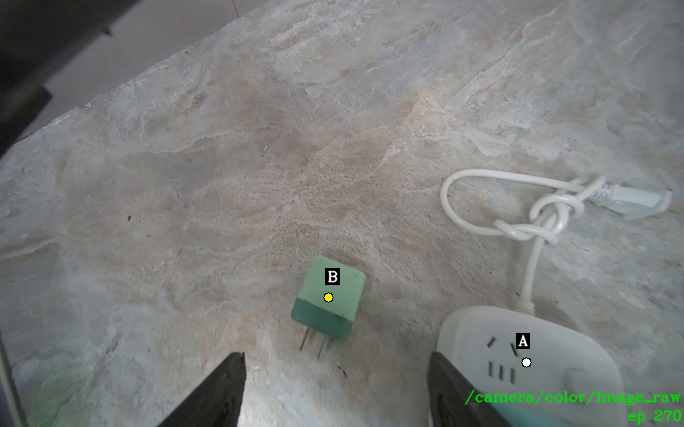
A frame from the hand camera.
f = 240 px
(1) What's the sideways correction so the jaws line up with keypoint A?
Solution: 12.2cm right
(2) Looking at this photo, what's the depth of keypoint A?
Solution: 14.7cm
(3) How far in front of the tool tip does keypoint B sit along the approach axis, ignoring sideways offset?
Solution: 6.4cm
